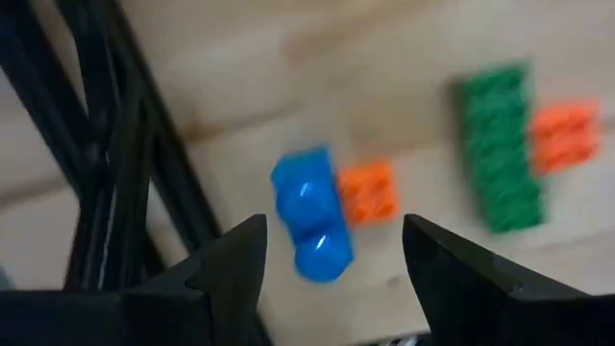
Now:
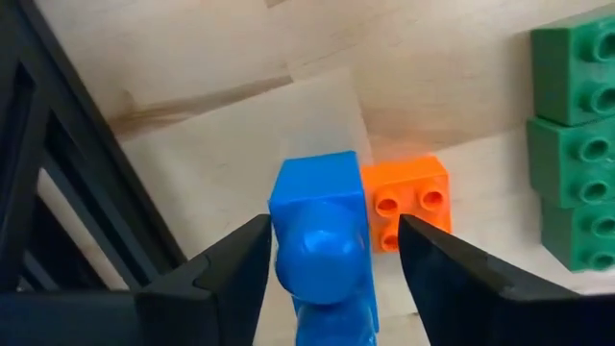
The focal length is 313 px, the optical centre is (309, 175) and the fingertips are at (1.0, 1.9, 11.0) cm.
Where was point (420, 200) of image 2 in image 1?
[391, 188]
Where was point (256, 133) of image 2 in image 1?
[275, 141]
